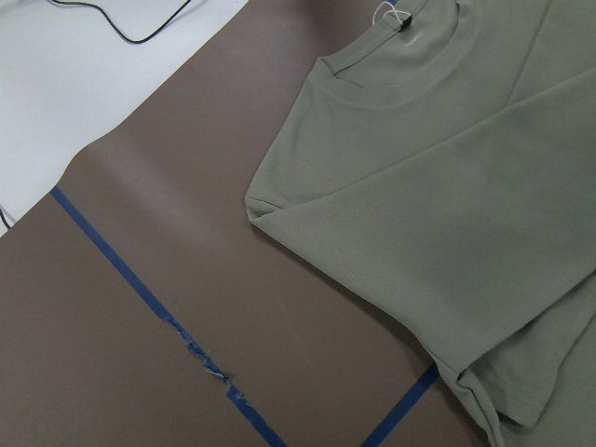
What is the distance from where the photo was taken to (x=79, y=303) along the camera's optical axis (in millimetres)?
420

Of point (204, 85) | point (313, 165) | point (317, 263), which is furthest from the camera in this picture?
point (204, 85)

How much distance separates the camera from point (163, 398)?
0.381 meters

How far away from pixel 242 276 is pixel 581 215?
0.300 m

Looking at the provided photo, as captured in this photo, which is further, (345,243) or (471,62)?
(471,62)

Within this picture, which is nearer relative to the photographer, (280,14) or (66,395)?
(66,395)

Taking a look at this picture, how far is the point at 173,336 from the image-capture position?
39.6 centimetres

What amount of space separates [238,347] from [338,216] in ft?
0.488

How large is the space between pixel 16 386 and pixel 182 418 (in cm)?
16.9

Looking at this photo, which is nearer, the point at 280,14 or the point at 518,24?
the point at 518,24

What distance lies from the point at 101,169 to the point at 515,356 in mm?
431

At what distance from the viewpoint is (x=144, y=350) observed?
39.6 centimetres

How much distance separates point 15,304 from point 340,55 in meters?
0.417

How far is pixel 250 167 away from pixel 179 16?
35.4 cm

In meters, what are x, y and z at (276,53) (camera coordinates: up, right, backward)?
(0.187, -0.024, -0.470)

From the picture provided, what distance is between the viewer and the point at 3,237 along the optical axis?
1.493 feet

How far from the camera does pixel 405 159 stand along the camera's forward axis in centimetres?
41.0

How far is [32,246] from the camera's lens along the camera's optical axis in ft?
1.465

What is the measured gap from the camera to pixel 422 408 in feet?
1.141

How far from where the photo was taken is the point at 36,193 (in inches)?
22.98

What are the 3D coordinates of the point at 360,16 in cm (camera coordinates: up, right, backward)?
(22.7, 6.7, -46.8)

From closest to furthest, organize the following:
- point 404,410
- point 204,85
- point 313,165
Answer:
point 404,410
point 313,165
point 204,85

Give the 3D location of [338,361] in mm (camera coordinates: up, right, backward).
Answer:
(-115, 34, -367)
